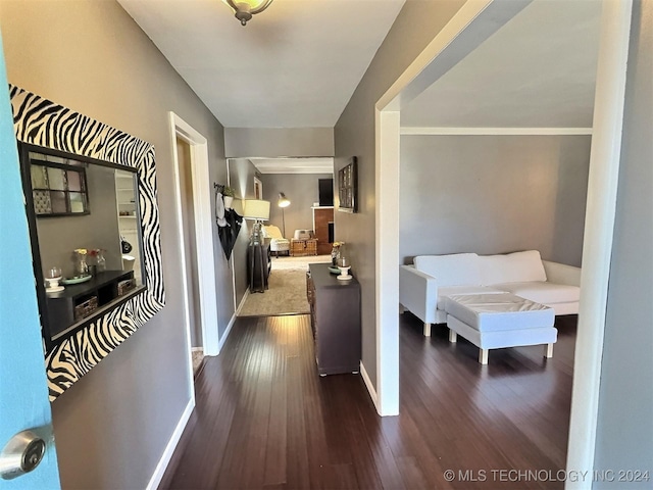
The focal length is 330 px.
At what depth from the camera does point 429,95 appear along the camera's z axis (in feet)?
9.68

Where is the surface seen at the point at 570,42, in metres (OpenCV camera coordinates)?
(1.49, -1.23, 2.01)

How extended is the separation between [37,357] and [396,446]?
1.98 m

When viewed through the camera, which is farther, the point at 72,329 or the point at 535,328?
the point at 535,328

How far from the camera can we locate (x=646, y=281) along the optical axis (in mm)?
597

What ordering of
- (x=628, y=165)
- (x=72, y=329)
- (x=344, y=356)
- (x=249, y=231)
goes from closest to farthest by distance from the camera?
(x=628, y=165) < (x=72, y=329) < (x=344, y=356) < (x=249, y=231)

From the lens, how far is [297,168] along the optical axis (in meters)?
8.91

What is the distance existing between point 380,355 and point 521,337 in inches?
63.6

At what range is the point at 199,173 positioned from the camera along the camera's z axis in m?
3.13

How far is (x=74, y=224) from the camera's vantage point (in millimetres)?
1121

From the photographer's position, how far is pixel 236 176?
479 centimetres

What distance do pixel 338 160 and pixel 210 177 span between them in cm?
138

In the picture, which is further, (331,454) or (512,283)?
(512,283)

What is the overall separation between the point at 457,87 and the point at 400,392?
8.30ft

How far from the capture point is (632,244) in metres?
0.62

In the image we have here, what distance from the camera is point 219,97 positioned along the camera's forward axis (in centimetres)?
285

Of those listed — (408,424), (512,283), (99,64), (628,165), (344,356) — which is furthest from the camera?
(512,283)

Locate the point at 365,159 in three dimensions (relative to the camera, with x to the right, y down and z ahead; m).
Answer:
(0.29, -0.63, 2.45)

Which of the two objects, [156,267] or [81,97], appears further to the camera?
[156,267]

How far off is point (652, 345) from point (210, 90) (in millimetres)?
2947

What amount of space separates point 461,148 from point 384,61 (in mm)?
2838

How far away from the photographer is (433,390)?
2.63 metres

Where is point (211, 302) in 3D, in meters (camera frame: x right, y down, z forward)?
(-1.15, 0.58, 3.30)
